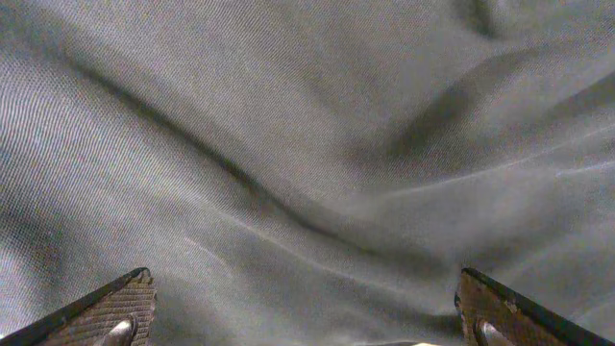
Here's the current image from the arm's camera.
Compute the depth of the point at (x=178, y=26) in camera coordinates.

12.2 centimeters.

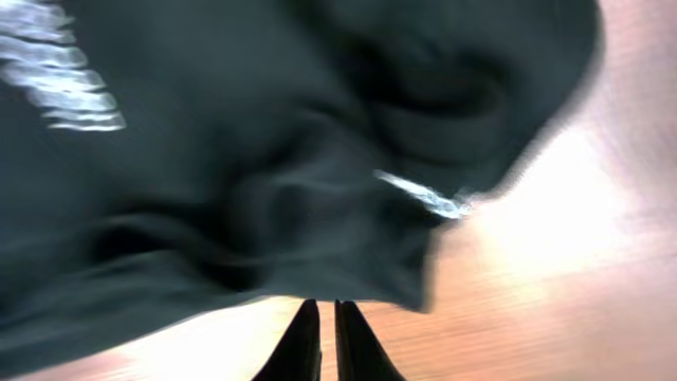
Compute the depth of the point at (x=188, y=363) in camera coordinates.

24.7 centimeters.

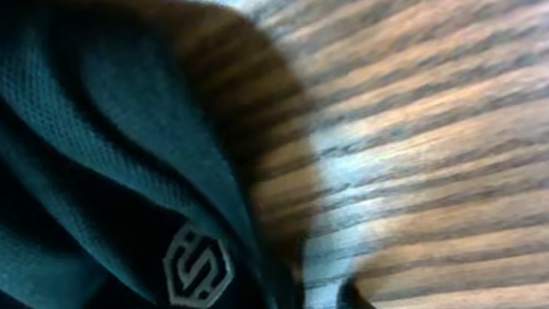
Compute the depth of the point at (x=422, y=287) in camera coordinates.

8.5 centimeters.

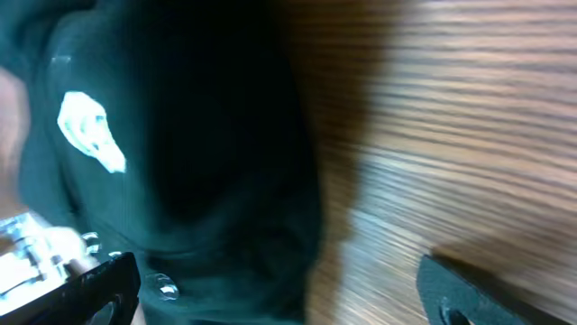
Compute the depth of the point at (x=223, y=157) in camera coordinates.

8.5 centimeters.

